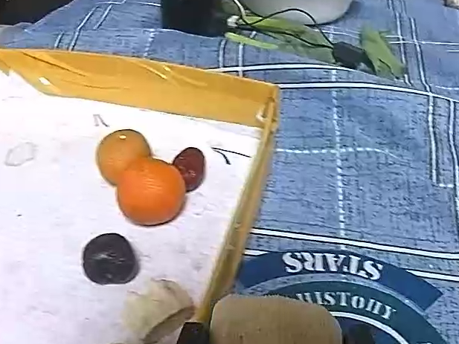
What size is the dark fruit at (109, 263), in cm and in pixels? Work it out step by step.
Physical size ~ 2.3 cm
Edge pixels: (108, 233), (111, 284)
Apparent size = sqrt((111 - 108)**2 + (284 - 233)**2) = 51 px
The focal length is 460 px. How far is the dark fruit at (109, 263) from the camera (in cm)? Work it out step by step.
Distance from the camera = focal length * physical size / apparent size = 460 * 2.3 / 51 = 20.7 cm
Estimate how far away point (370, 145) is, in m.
0.288
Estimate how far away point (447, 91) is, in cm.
36.0
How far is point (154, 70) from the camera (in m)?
0.277
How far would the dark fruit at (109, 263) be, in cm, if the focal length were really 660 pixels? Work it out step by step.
Distance from the camera = focal length * physical size / apparent size = 660 * 2.3 / 51 = 29.8 cm
